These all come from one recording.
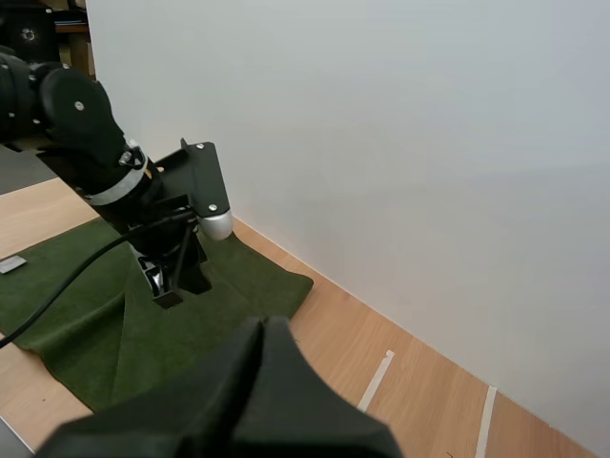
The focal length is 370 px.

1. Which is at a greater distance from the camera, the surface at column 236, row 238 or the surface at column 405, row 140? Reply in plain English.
Of the two, the surface at column 236, row 238 and the surface at column 405, row 140, the farther is the surface at column 236, row 238.
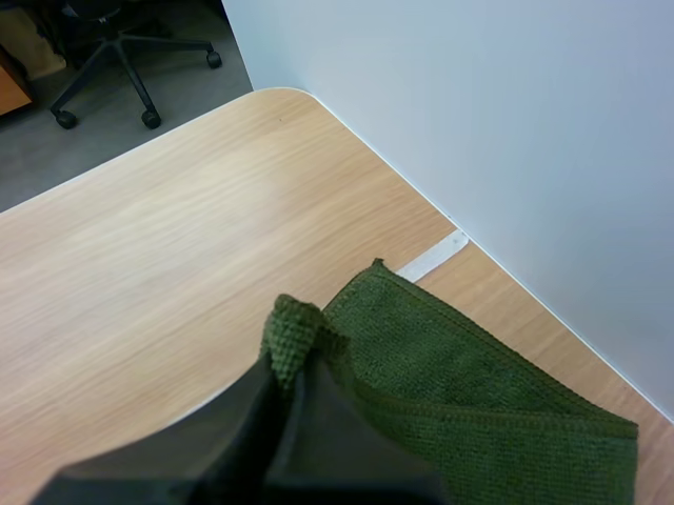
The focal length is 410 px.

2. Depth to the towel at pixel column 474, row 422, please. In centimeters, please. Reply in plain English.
From where the picture was taken, the towel at pixel column 474, row 422 is about 17.5 centimetres away.
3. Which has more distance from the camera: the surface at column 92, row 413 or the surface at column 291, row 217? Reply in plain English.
Between the surface at column 291, row 217 and the surface at column 92, row 413, the object deeper in the scene is the surface at column 291, row 217.
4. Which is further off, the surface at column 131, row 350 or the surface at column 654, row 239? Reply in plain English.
Between the surface at column 131, row 350 and the surface at column 654, row 239, the greater distance from the camera belongs to the surface at column 131, row 350.
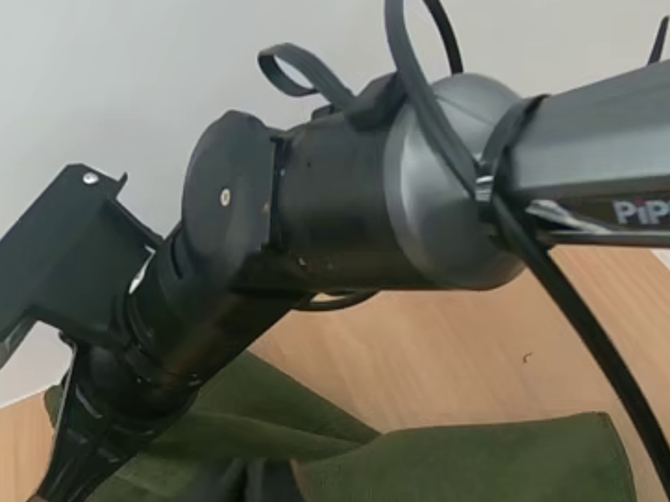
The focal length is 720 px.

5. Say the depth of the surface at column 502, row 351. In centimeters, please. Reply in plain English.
Relative to the camera, the surface at column 502, row 351 sits at a depth of 48.9 centimetres.
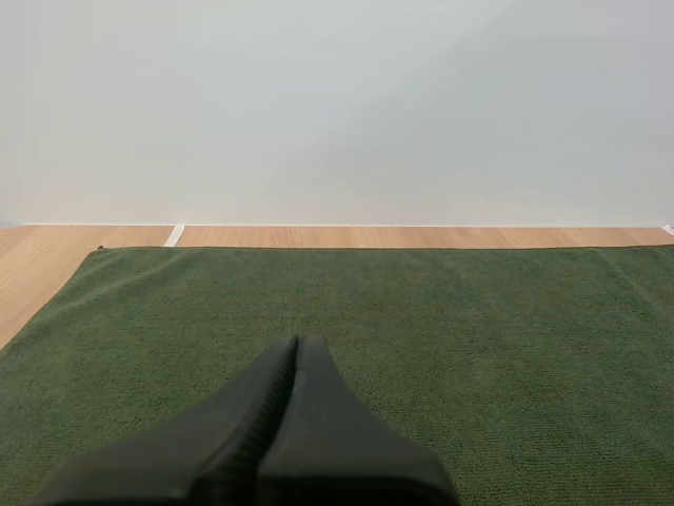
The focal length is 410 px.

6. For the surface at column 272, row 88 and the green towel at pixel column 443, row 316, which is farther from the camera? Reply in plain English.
From the camera's viewpoint, the farther of the surface at column 272, row 88 and the green towel at pixel column 443, row 316 is the surface at column 272, row 88.
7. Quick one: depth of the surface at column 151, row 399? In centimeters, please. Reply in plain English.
The distance between the lens and the surface at column 151, row 399 is 26.8 centimetres.
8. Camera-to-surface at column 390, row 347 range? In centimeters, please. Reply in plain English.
From the lens, the surface at column 390, row 347 is about 31.8 centimetres away.
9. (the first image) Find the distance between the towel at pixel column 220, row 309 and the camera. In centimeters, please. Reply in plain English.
In camera coordinates, the towel at pixel column 220, row 309 has a depth of 55.9 centimetres.
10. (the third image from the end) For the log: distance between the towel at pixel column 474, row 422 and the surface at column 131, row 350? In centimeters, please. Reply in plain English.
The towel at pixel column 474, row 422 and the surface at column 131, row 350 sit about 18.3 centimetres from each other.
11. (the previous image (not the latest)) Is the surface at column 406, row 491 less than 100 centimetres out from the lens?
Yes.
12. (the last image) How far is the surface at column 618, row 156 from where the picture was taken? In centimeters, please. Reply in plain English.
The camera is separated from the surface at column 618, row 156 by 47.3 centimetres.
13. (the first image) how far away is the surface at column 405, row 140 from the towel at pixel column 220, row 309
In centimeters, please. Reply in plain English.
The towel at pixel column 220, row 309 and the surface at column 405, row 140 are 36.1 centimetres apart.
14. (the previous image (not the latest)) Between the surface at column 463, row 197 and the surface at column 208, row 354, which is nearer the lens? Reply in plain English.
From the camera's viewpoint, the closer of the surface at column 208, row 354 and the surface at column 463, row 197 is the surface at column 463, row 197.
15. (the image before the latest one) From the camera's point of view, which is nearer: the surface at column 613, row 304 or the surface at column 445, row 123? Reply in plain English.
Weighing the surface at column 613, row 304 against the surface at column 445, row 123 for camera distance, the nearer is the surface at column 445, row 123.
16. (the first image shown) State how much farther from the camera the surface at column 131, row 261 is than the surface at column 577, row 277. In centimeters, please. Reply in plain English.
Depth-wise, the surface at column 131, row 261 exceeds the surface at column 577, row 277 by 12.8 centimetres.
